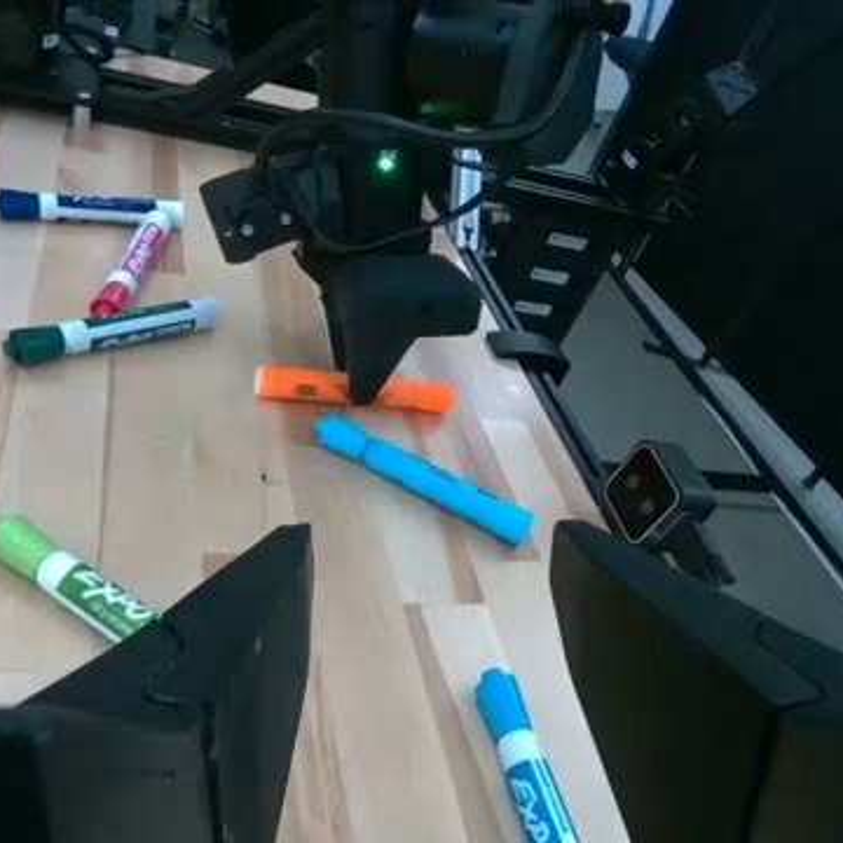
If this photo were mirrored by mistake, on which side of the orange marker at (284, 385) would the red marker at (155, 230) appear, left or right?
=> right
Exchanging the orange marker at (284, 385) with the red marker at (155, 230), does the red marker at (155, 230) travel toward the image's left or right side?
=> right
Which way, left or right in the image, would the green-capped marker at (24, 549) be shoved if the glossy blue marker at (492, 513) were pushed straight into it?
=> left
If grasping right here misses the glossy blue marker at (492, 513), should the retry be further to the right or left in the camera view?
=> right
